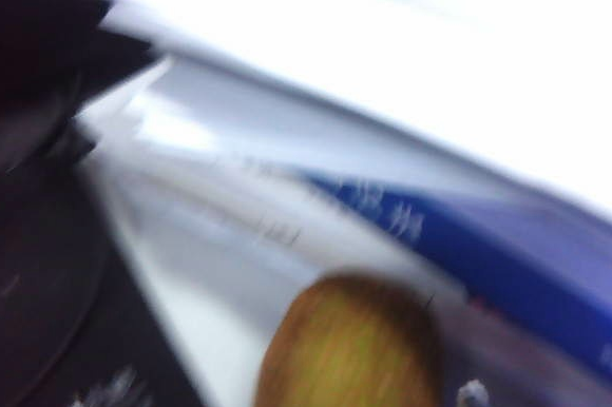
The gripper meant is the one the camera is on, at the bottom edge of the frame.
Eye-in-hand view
Seen from the camera, the kiwi lies at a depth of 12.2 centimetres.
The kiwi is positioned to the gripper's right.
